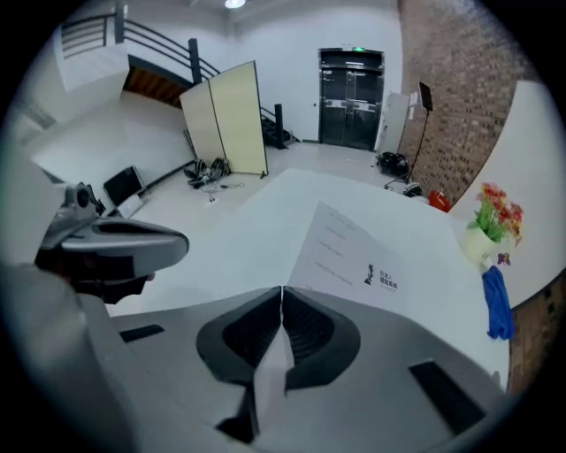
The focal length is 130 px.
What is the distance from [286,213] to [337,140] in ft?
16.72

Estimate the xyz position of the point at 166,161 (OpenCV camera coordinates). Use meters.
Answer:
(-3.228, -1.707, 2.785)

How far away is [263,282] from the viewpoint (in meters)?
0.19

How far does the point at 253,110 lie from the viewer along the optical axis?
62.63 inches

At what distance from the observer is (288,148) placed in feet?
12.70

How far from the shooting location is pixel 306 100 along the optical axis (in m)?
3.46

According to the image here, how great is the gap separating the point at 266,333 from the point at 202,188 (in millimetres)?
2669

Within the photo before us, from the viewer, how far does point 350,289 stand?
16.5 cm

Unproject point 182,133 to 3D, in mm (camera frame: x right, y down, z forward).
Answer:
(-2960, -2646, 2907)

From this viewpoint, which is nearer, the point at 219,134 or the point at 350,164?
the point at 219,134

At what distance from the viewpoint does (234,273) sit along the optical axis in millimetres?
200

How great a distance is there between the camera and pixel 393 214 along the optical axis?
28.7cm

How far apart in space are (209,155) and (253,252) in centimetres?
303.9

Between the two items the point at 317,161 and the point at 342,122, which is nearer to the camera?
the point at 317,161

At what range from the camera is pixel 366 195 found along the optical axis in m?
0.35

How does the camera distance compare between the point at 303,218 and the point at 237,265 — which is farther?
the point at 303,218

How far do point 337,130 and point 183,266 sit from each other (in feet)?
17.32

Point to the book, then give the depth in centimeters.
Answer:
(349,251), 21.3 centimeters
